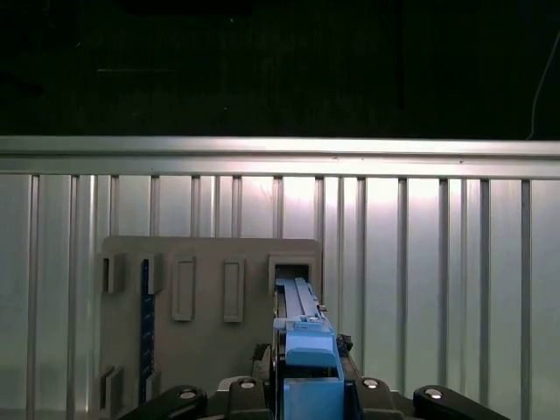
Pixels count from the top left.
Q: How far away does the spot at pixel (295, 310) sit from the point where this was shot?
A: It's about 19.1 centimetres away.
Q: I'd like the distance from the camera to the spot at pixel (100, 264).
A: I'd estimate 30.1 centimetres.
Q: Between the spot at pixel (51, 93) and the spot at pixel (455, 169), which is nearer the lens?
A: Looks like the spot at pixel (455, 169).
Q: Distance between the spot at pixel (100, 264) and the spot at pixel (51, 93) please
A: Best guess: 114.1 centimetres.
Q: Roughly how far is the spot at pixel (362, 224) from the spot at pixel (455, 169) in the actual scene?
A: Just about 10.3 centimetres.
Q: What's the camera's distance to the spot at pixel (502, 224)?
A: 33.0 centimetres, roughly.
